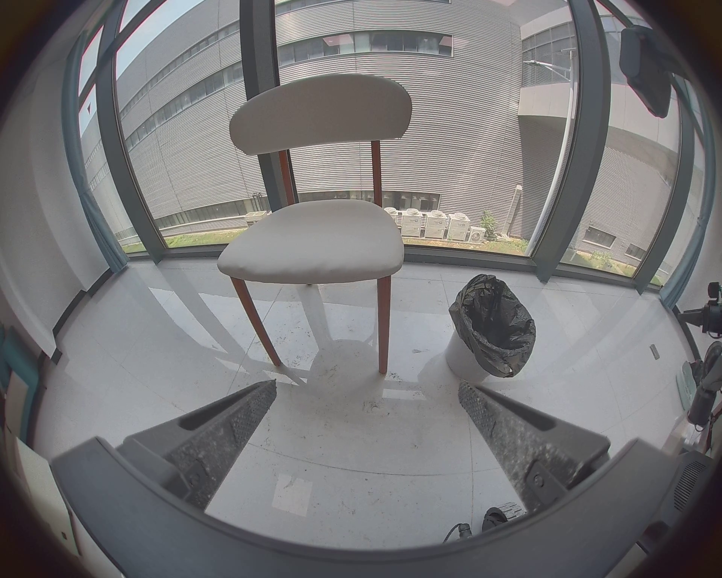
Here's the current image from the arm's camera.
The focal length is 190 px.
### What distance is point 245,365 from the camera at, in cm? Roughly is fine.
62 centimeters.

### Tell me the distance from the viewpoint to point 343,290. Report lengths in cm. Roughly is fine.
90 centimeters.

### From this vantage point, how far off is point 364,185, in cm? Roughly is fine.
88 centimeters.

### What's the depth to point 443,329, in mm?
724 millimeters.

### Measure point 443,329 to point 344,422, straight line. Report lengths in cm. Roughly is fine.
49 centimeters.

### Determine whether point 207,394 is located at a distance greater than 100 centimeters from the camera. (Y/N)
N.

